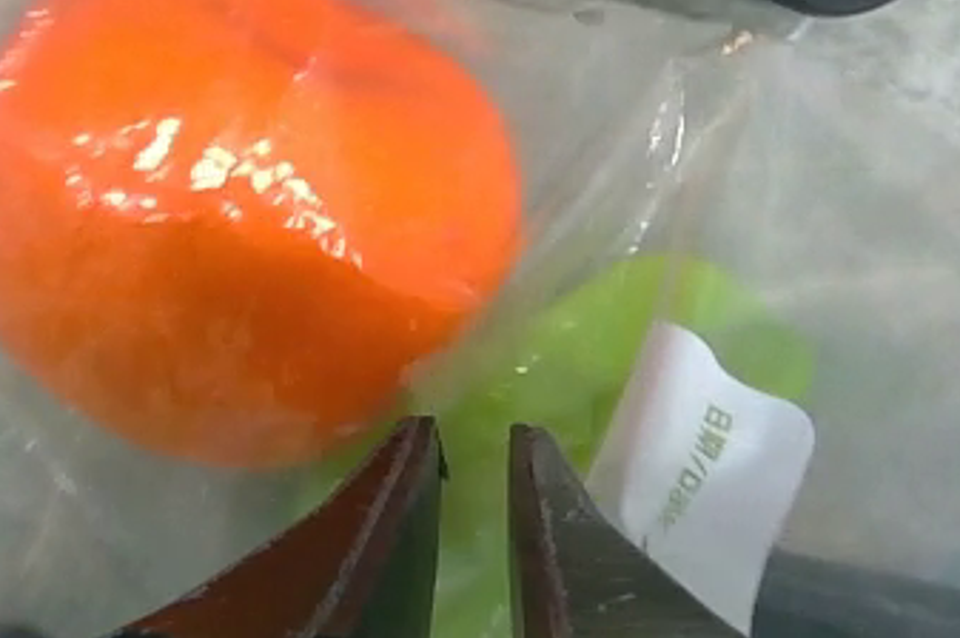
**How far away from the fingertips is the orange at (232, 195)? Give it in inches.**
1.8 inches

